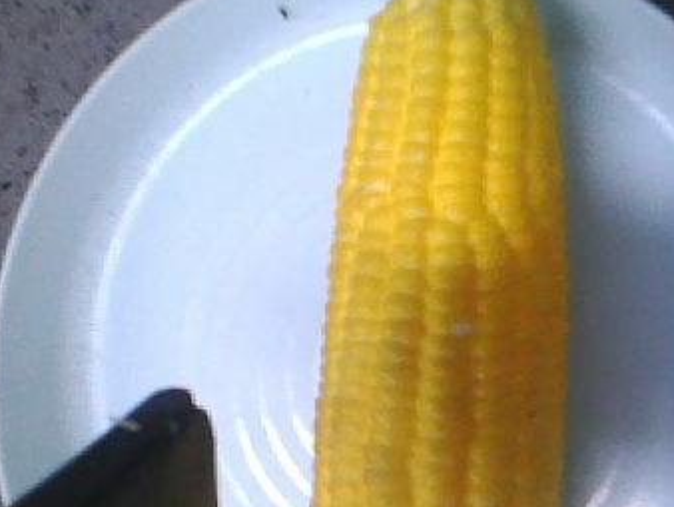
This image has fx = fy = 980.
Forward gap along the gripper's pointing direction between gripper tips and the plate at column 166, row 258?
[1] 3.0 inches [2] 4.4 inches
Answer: [2]
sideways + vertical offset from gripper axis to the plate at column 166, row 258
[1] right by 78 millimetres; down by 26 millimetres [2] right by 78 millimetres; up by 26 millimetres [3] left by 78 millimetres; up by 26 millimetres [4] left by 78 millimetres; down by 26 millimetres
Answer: [4]
